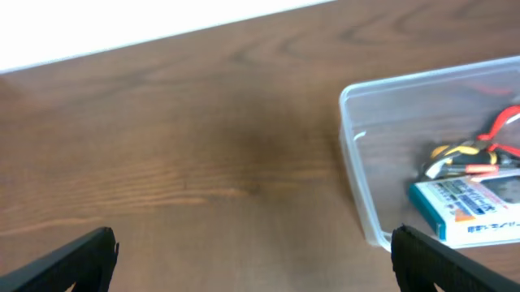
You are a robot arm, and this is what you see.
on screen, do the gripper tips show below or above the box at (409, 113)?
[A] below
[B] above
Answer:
[A]
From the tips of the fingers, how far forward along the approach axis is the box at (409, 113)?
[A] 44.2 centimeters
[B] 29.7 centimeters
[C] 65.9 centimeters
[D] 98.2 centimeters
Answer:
[B]
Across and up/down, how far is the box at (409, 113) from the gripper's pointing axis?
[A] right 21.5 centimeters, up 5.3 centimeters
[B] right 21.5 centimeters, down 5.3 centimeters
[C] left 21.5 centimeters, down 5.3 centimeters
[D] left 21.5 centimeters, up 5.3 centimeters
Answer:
[B]
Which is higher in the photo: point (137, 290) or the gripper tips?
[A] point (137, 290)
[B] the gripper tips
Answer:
[B]
